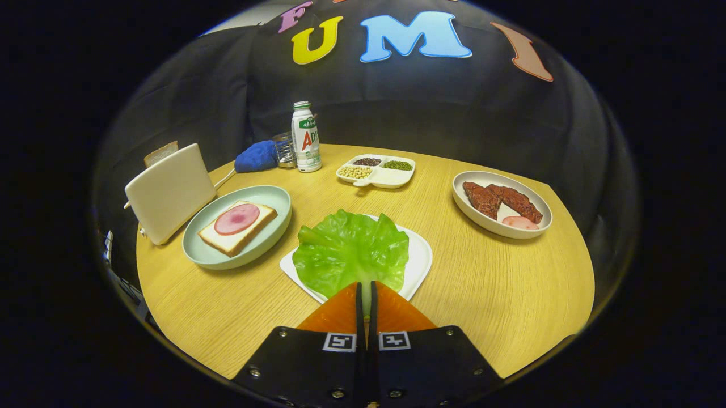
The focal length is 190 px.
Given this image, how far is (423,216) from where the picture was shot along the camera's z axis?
0.289m

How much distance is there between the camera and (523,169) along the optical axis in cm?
39.2

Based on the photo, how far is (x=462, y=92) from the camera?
13.79 inches

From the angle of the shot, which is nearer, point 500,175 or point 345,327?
point 345,327

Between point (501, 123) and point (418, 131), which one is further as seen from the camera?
point (418, 131)

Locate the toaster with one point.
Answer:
[169,192]

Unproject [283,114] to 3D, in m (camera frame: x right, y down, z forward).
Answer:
(-0.417, -0.544, 0.724)

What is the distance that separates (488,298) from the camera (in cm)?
14.9

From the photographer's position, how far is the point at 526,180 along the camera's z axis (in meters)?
0.386

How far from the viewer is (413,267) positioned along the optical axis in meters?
0.193

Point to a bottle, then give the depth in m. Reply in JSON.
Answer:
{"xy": [305, 139], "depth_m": 0.394}

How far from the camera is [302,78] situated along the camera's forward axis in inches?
21.87

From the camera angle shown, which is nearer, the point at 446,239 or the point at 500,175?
the point at 446,239

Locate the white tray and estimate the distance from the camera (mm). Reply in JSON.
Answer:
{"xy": [418, 262], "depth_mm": 198}

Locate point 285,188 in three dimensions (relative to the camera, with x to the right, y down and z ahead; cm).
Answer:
(-19.0, -5.8, 38.9)

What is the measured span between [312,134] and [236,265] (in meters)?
0.366

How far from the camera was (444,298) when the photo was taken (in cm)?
16.1

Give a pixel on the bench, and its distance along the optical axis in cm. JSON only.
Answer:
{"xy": [499, 294], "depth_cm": 15.0}

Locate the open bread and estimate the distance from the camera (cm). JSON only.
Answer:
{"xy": [237, 226], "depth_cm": 23.1}

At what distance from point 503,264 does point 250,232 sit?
351 mm

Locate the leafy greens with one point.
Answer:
(351, 252)

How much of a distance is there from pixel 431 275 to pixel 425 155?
45.2cm

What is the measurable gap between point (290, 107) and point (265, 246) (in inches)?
31.64
